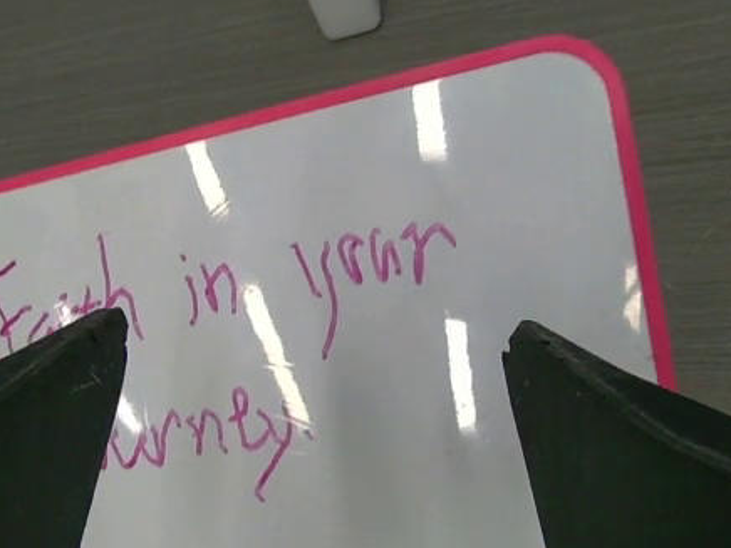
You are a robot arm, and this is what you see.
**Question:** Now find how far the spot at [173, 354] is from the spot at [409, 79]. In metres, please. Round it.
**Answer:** They're about 0.16 metres apart.

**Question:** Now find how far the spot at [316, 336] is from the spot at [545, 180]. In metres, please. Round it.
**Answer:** They're about 0.11 metres apart.

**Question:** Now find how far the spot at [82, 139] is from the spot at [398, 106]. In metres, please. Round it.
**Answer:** They're about 0.39 metres apart.

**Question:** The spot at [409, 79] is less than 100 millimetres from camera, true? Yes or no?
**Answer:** no

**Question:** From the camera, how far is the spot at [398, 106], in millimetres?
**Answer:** Somewhere near 261 millimetres.

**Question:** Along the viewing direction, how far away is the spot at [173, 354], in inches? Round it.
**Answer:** I'd say 12 inches.

